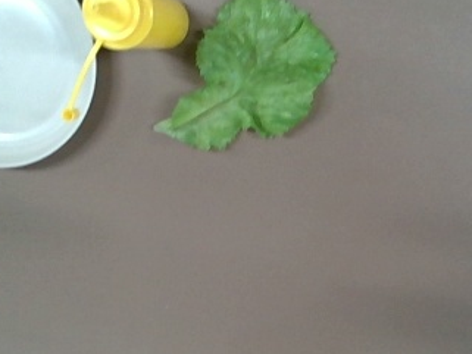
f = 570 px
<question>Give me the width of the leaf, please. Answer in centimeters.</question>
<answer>10.9 cm.</answer>
